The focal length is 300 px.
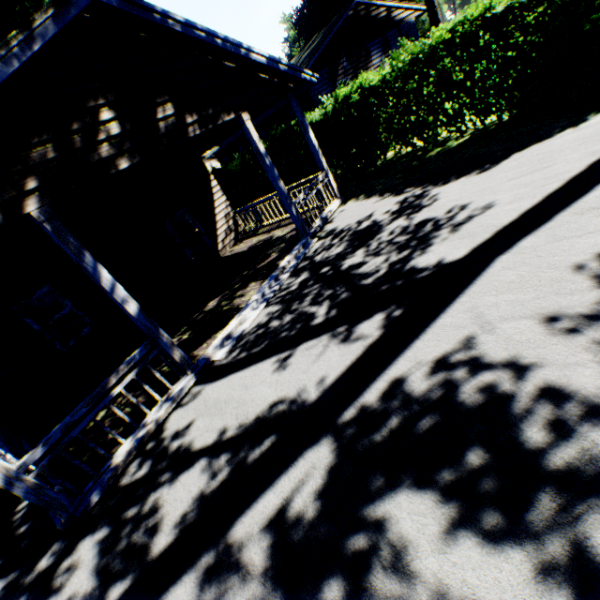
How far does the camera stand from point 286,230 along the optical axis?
1070cm

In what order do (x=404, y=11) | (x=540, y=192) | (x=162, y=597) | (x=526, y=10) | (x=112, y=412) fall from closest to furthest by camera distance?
(x=162, y=597) < (x=540, y=192) < (x=112, y=412) < (x=526, y=10) < (x=404, y=11)

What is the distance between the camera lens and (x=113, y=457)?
4.66 m

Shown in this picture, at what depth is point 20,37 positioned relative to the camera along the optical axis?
3676 millimetres

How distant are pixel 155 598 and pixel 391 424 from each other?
2848 millimetres

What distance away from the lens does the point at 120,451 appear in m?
4.69

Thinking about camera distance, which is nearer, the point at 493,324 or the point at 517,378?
the point at 517,378

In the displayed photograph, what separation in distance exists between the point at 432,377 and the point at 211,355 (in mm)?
4103

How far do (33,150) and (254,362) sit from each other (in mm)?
4434

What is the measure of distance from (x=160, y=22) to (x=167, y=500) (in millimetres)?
7512

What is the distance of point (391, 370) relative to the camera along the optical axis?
3672mm

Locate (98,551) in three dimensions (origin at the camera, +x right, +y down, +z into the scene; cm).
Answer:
(-246, 308, 367)

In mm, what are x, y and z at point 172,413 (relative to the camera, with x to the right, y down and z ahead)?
(-2243, 1996, 5258)

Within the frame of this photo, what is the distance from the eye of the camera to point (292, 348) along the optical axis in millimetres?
5055

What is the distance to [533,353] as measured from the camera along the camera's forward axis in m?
2.98

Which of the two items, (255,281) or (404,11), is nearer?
(255,281)

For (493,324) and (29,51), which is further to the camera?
(29,51)

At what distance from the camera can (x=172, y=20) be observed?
5359 millimetres

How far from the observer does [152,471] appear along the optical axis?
4.34 meters

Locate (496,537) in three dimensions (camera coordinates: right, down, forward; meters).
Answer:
(1.37, 1.66, 2.09)

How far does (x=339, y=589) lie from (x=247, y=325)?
4.58 metres

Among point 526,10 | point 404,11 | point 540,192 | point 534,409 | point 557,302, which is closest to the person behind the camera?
point 534,409

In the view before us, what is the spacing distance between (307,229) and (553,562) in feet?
26.0
